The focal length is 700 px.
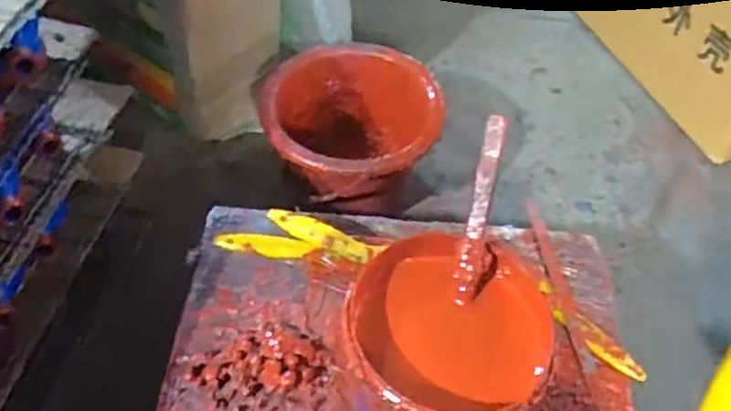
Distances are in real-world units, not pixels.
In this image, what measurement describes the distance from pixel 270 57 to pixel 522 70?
0.410 meters

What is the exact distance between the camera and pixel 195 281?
2.146ft

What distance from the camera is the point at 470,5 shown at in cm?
130.6

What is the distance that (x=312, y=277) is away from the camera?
648 millimetres

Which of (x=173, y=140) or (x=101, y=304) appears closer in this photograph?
(x=101, y=304)

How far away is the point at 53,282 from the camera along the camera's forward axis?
747 mm

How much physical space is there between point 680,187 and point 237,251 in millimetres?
660

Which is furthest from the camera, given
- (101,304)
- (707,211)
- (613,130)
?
(613,130)

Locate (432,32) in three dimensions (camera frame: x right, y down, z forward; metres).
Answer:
(0.119, -0.308, 1.246)

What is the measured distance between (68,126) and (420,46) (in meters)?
0.669

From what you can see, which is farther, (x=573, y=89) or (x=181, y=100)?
(x=573, y=89)

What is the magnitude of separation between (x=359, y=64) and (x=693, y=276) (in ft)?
1.623

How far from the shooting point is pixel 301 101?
90.5 centimetres

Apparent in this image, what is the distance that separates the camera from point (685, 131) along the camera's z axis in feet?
3.417

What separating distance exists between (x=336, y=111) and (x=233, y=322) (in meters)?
0.402

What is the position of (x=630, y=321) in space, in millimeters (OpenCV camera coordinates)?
(325, 143, 860)

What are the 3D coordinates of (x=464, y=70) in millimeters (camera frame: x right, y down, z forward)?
(158, -215, 1118)

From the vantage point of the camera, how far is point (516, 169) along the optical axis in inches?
39.03

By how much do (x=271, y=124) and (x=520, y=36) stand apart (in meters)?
0.573

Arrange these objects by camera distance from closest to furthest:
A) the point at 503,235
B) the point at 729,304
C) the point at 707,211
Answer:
the point at 503,235 → the point at 729,304 → the point at 707,211

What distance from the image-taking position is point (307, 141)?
932 millimetres

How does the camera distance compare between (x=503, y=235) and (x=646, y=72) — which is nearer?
(x=503, y=235)

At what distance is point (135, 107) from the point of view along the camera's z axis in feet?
3.285
